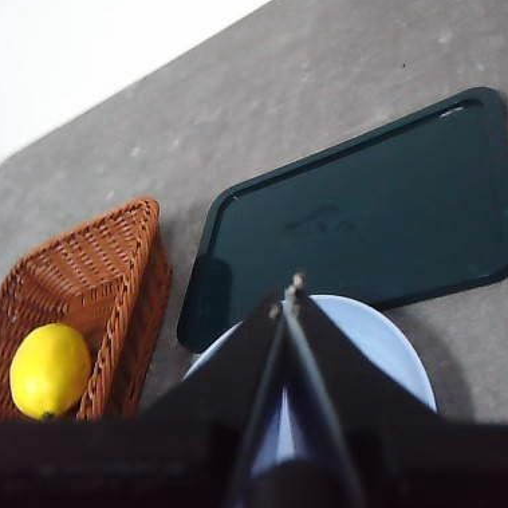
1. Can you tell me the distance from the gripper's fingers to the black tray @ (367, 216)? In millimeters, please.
approximately 309 mm
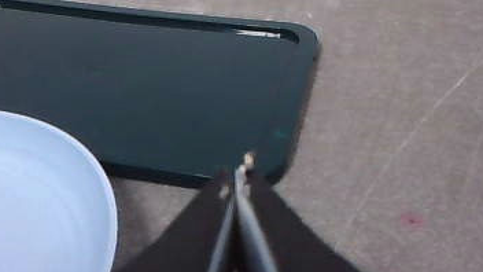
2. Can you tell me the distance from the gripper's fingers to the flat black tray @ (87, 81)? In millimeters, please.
approximately 274 mm
